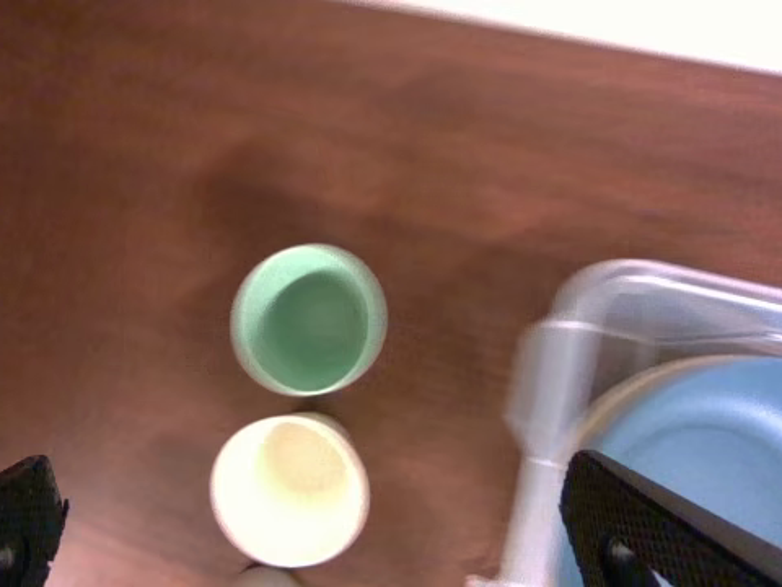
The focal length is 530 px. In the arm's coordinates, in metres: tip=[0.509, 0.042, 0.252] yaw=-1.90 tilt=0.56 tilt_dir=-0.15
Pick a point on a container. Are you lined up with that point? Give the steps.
Container: pixel (647, 295)
Spot straight below the gripper: (359, 383)
Error right in the picture ≈ 0.123 m
Error up in the picture ≈ 0.046 m
Picture right, in the arm's axes = (cos(yaw), sin(yaw)) = (cos(-1.90), sin(-1.90)) = (-0.323, -0.946)
Picture up, in the arm's axes = (-sin(yaw), cos(yaw)) = (0.946, -0.323)
Move = error right · picture right + error up · picture up = 0.123 · (-0.323, -0.946) + 0.046 · (0.946, -0.323) = (0.004, -0.131) m
Target = tip + move = (0.509, 0.042) + (0.004, -0.131) = (0.513, -0.089) m
Distance to move = √(0.004² + (-0.131)²) = 0.131 m
Lined up (within 0.02 m)? 0.131 ≥ 0.02, so no
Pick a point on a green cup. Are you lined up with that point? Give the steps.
Green cup: pixel (310, 317)
Spot straight below the gripper: (359, 383)
Error right in the picture ≈ -0.033 m
Error up in the picture ≈ 0.044 m
Picture right, in the arm's axes = (cos(yaw), sin(yaw)) = (cos(-1.90), sin(-1.90)) = (-0.323, -0.946)
Picture up, in the arm's axes = (-sin(yaw), cos(yaw)) = (0.946, -0.323)
Move = error right · picture right + error up · picture up = -0.033 · (-0.323, -0.946) + 0.044 · (0.946, -0.323) = (0.052, 0.017) m
Target = tip + move = (0.509, 0.042) + (0.052, 0.017) = (0.561, 0.059) m
Distance to move = √(0.052² + 0.017²) = 0.055 m
Lined up (within 0.02 m)? 0.055 ≥ 0.02, so no
